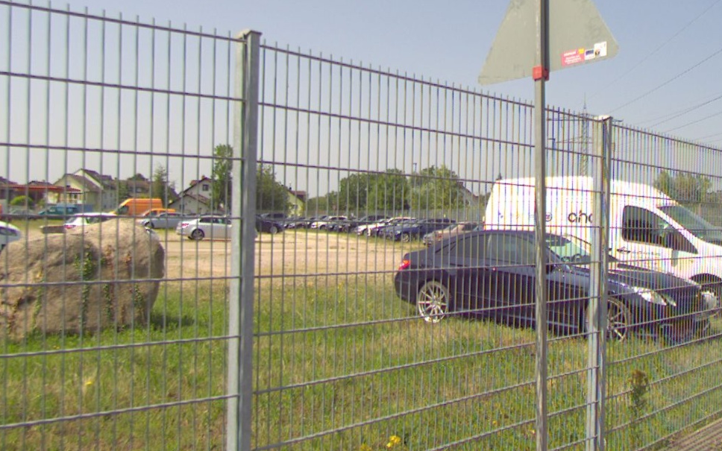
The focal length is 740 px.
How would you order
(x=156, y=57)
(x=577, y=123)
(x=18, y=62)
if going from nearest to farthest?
(x=18, y=62), (x=156, y=57), (x=577, y=123)

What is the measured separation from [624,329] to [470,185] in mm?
6172

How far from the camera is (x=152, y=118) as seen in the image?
7.77 ft

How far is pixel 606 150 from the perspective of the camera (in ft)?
14.1

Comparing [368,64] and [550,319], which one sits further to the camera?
[550,319]

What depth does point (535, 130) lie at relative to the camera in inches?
159

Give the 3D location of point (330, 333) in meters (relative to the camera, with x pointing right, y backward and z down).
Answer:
(-0.37, -9.45, 1.32)

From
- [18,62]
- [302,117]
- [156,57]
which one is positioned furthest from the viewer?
[302,117]

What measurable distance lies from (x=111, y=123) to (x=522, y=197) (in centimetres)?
209

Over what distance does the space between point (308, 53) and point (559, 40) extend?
1.52 metres

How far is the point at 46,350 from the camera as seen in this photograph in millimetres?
8100

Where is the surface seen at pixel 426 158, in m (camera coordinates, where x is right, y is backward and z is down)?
(0.29, -3.21, -0.28)

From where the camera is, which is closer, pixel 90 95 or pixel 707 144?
pixel 90 95

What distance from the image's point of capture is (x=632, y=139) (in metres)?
4.49

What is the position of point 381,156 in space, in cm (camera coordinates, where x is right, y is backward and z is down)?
(9, -305, -27)

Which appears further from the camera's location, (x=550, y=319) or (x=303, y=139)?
(x=550, y=319)

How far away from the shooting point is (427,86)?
320cm

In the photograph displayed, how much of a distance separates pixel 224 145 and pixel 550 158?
1.92 meters

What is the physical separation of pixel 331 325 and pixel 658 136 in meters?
5.99

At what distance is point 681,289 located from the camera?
200 inches

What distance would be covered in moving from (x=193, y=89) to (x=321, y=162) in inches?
22.3

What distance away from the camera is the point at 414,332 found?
30.5 ft

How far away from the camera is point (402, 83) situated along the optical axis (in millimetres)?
3106
